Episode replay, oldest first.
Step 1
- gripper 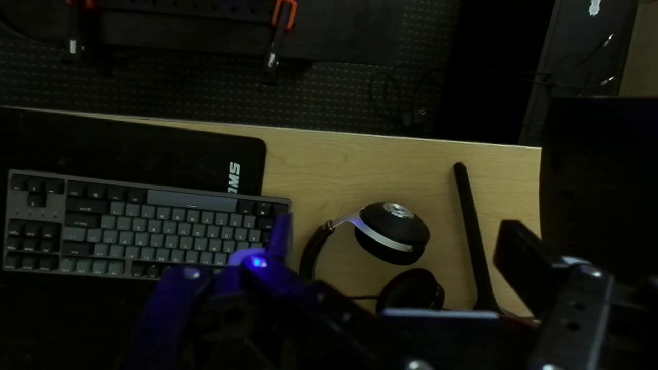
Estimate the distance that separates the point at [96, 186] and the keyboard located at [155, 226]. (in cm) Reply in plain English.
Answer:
Around 8.9 cm.
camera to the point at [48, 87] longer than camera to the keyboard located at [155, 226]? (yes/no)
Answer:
Yes.
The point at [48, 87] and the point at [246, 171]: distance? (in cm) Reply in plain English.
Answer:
My estimate is 104.2 cm.
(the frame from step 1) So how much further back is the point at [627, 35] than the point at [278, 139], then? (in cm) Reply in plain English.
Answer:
The point at [627, 35] sits 43.6 cm further back.
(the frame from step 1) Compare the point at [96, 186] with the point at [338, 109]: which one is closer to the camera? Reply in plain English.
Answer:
The point at [96, 186], I think.
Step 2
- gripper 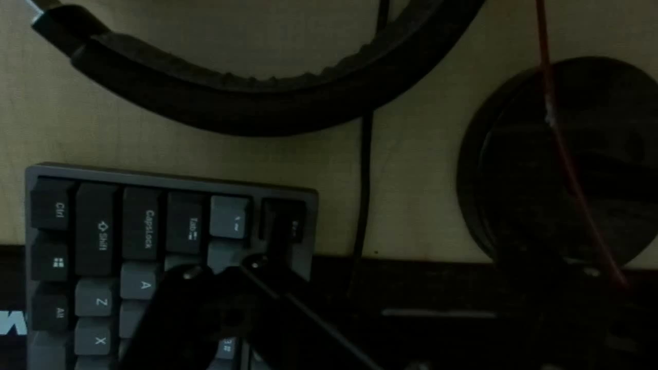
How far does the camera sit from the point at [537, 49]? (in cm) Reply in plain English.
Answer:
Roughly 20.4 cm from the viewpoint.
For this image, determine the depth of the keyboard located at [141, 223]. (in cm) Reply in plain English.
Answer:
16.4 cm from the camera.
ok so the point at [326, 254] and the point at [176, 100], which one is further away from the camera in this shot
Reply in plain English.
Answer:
The point at [326, 254] is more distant.
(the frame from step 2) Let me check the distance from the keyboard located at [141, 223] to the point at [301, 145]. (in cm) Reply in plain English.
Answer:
Roughly 8.4 cm in a straight line.
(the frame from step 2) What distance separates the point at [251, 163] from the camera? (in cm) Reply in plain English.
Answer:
Maybe 19.5 cm.
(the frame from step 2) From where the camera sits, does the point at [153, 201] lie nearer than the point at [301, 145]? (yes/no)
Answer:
Yes.
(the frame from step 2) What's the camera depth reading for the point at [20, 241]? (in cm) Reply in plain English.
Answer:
Approximately 19.0 cm.
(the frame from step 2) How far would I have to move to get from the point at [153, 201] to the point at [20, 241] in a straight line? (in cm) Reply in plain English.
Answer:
~8.6 cm
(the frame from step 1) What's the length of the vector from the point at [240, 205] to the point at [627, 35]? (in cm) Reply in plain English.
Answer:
It comes to 109.0 cm.
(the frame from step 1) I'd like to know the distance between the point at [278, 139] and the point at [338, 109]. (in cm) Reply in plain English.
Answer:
It's about 85.0 cm.
